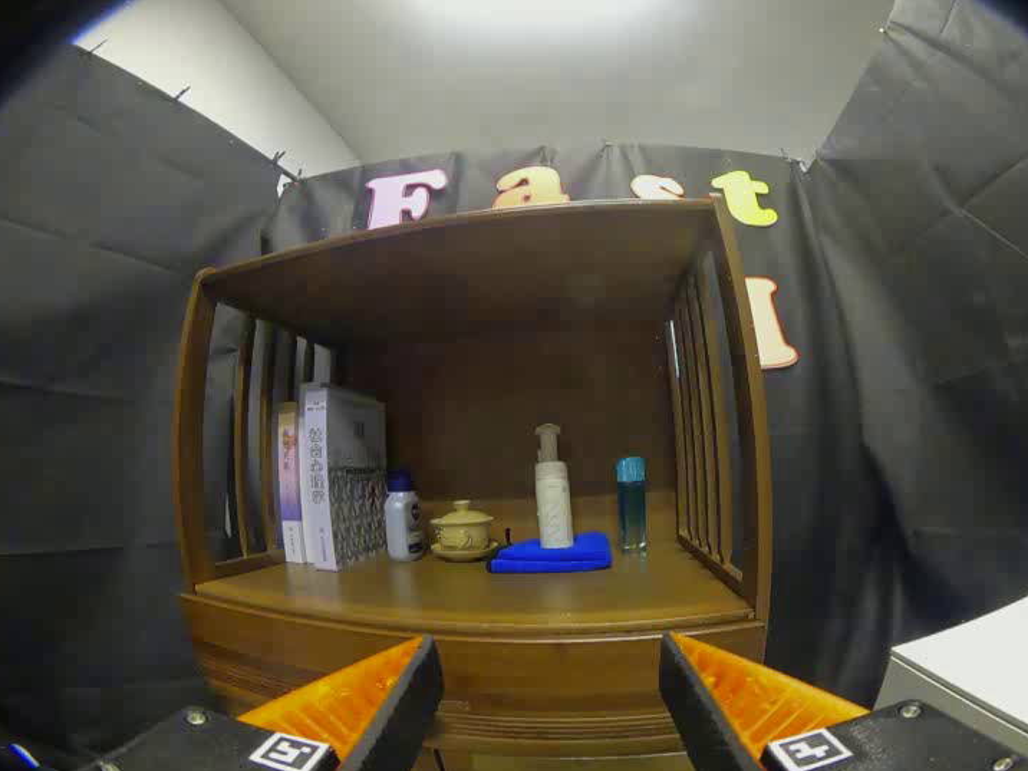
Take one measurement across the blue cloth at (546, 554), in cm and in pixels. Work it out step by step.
Actual size: about 13.9 cm
Edge pixels: (492, 560), (611, 549)
Size in the image = sqrt((611 - 492)^2 + (560 - 549)^2) = 120 px
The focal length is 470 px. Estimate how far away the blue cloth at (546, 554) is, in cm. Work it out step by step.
Distance = focal length * actual size / size in the image = 470 * 13.9 / 120 = 54.4 cm
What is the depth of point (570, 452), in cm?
70.5
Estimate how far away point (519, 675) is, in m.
0.32
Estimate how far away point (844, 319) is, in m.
1.09
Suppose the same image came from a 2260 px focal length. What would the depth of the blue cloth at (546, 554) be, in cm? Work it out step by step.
Distance = focal length * actual size / size in the image = 2260 * 13.9 / 120 = 261.8 cm
